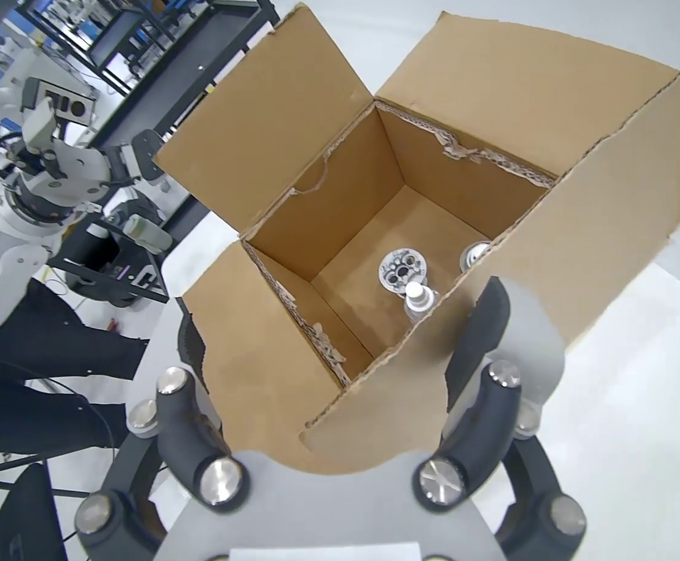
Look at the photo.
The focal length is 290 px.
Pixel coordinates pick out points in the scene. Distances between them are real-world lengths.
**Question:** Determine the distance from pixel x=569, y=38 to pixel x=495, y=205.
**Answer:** 157 millimeters.

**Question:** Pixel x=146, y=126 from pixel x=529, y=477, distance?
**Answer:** 847 millimeters.

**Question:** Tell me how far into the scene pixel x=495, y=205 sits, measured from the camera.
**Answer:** 295 millimeters.

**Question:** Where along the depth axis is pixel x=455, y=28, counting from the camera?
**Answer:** 296 millimeters.

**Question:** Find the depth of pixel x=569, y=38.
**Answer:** 225 millimeters.

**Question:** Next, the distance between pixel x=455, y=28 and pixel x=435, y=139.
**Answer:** 138 millimeters.

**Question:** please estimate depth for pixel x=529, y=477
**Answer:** 71 millimeters.

